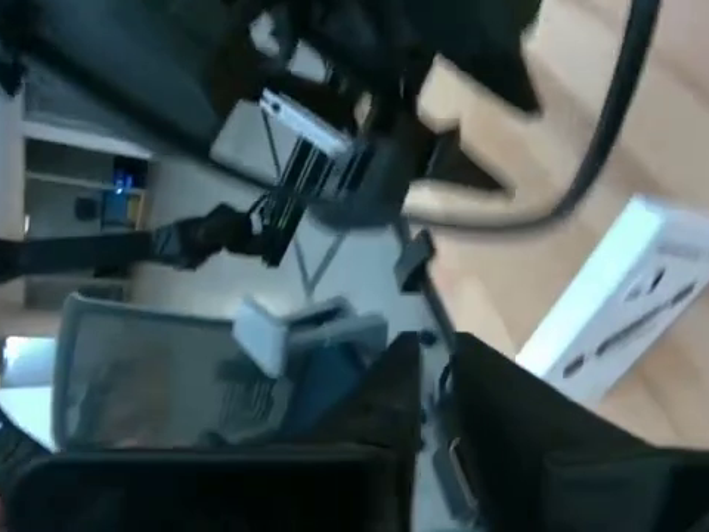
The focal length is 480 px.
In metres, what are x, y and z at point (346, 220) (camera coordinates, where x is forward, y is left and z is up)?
(0.197, 0.003, 0.018)

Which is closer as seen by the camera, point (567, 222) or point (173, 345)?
point (567, 222)

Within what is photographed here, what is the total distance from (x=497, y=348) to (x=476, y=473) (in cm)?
27.4

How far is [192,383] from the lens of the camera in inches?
47.01

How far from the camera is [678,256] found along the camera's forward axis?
7.42 inches

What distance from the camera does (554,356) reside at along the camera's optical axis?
20.4 cm

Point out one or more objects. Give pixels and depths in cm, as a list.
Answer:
- box [635, 288]: 19.2 cm

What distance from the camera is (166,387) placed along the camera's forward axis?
45.82 inches

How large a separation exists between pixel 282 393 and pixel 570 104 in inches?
46.40

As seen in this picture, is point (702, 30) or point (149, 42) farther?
point (702, 30)

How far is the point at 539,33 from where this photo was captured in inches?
13.08

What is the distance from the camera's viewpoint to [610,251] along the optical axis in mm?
184

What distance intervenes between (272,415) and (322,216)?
1.225 meters

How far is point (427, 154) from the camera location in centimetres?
20.9

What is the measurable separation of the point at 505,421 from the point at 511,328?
0.924 ft

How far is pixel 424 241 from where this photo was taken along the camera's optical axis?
1.379ft

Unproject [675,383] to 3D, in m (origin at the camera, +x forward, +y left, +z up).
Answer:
(0.234, -0.165, -0.061)

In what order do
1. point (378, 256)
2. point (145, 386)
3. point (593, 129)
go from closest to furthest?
point (593, 129)
point (145, 386)
point (378, 256)
